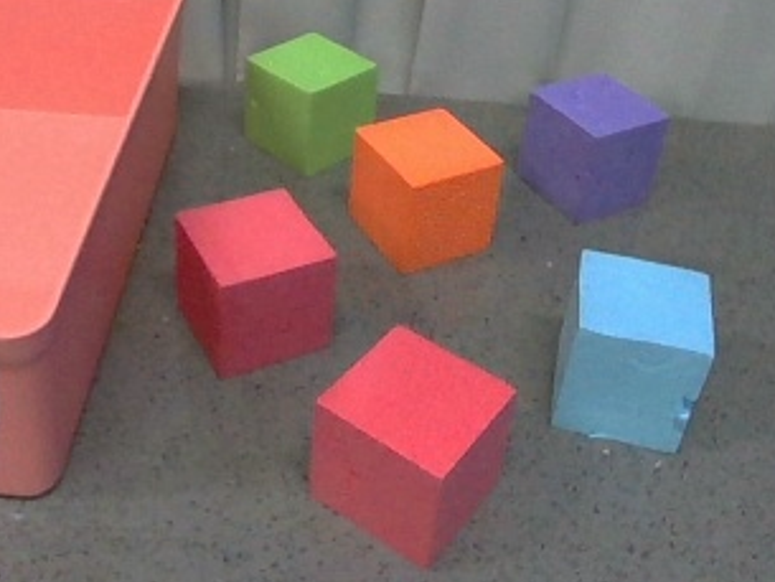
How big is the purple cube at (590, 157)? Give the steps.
True size ~ 9.5 cm
Opposite edges: (579, 221), (605, 75)
Apparent size = sqrt((605 - 579)**2 + (221 - 75)**2) = 148 px
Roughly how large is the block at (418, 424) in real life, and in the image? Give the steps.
True size ~ 8.0 cm
Opposite edges: (353, 523), (461, 359)
Apparent size = sqrt((461 - 353)**2 + (523 - 359)**2) = 196 px
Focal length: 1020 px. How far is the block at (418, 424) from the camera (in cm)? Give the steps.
Depth = focal length * true size / apparent size = 1020 * 8.0 / 196 = 41.6 cm
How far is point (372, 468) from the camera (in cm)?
39.6
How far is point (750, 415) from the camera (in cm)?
48.4
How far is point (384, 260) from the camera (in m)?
0.571
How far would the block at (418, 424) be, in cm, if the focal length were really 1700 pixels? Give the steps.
Depth = focal length * true size / apparent size = 1700 * 8.0 / 196 = 69.4 cm
